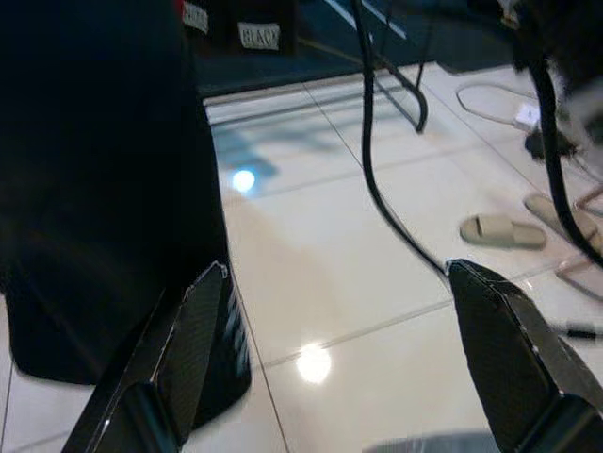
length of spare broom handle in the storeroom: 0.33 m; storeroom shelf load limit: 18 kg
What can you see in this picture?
Two dark gripper fingers are open above a shiny, pale tiled floor, with a large black object on the left, dark cables hanging on the right and beige slippers beyond them.

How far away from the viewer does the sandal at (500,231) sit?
92.3 cm

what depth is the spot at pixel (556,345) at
7.4 cm

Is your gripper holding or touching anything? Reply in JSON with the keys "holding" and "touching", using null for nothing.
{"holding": null, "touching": null}

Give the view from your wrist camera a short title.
Open gripper above glossy tiles

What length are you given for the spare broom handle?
The spare broom handle is listed as 0.33 m long.

